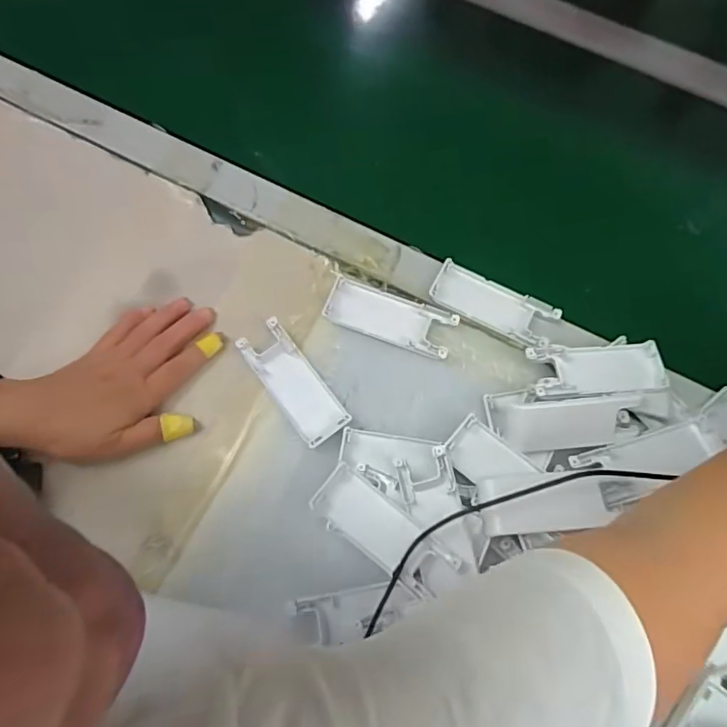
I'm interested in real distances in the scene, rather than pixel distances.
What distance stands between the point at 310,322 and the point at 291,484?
13.1 centimetres

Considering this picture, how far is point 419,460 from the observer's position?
0.406m

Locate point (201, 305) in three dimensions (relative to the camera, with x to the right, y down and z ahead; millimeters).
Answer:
(-137, -49, 449)

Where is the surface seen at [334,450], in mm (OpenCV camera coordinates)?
(-22, 66, 400)

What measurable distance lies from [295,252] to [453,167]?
0.659m

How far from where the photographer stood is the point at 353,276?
45.3cm

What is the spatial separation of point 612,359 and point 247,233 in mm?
324

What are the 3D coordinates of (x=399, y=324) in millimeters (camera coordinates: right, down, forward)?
(30, -32, 438)

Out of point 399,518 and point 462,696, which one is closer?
point 462,696

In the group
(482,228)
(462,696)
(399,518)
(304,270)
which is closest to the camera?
(462,696)

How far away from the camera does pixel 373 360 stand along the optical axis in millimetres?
435

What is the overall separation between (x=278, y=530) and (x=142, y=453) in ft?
0.399

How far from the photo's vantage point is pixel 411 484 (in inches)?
14.81

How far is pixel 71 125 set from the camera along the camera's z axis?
1.607 feet

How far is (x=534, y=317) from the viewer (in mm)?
451

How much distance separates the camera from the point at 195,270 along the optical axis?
1.509ft

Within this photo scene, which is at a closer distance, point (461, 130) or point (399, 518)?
point (399, 518)

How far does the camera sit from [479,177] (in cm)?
101.3

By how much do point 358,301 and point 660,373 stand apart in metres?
0.240

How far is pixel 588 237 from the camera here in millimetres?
995

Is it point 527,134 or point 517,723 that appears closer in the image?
point 517,723

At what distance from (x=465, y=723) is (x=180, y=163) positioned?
476 millimetres

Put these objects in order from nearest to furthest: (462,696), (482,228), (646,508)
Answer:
(462,696) → (646,508) → (482,228)
